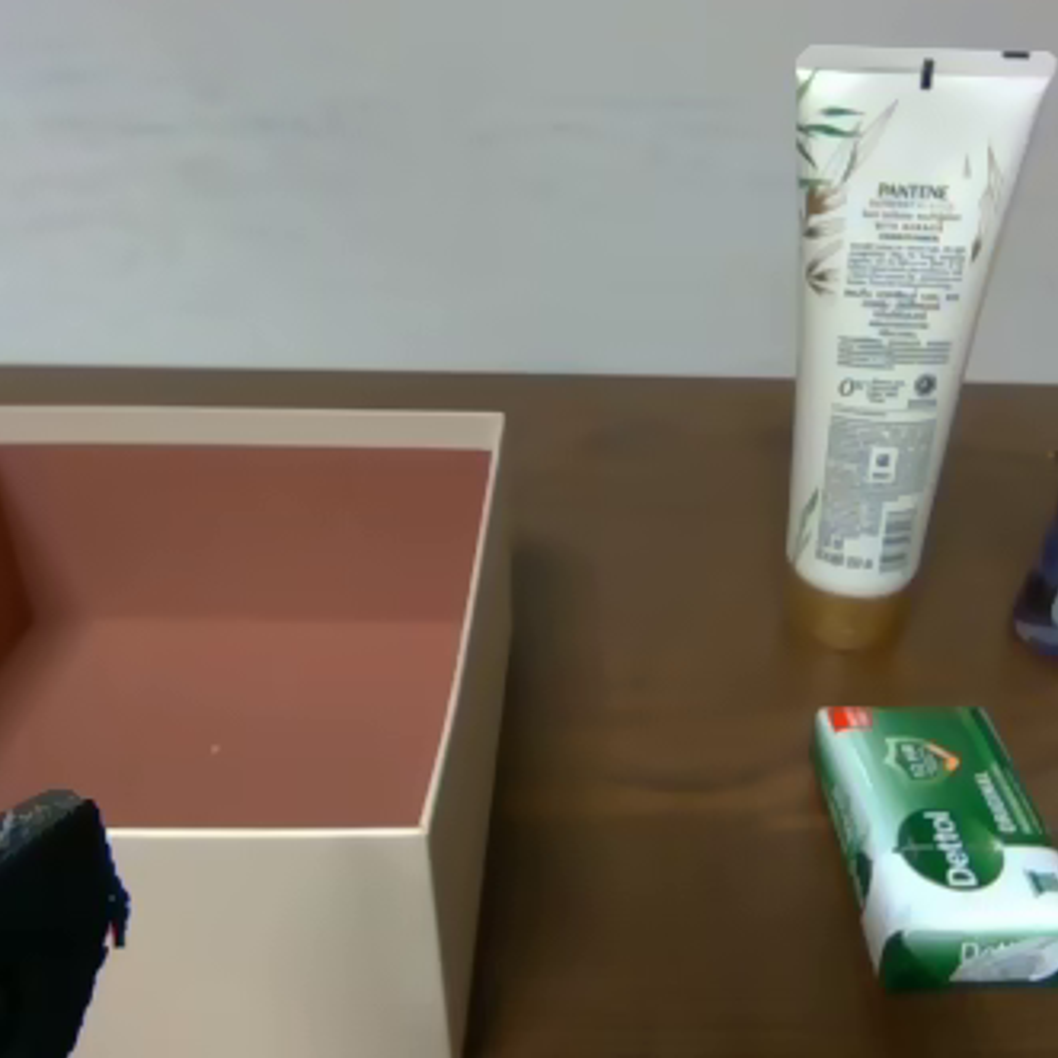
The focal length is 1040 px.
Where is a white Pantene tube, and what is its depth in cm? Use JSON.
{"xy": [912, 116], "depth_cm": 31.5}
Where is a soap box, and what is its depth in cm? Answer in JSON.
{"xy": [976, 915], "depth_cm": 26.2}
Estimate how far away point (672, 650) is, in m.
0.40
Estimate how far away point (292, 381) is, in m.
0.61
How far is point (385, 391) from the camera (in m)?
0.60
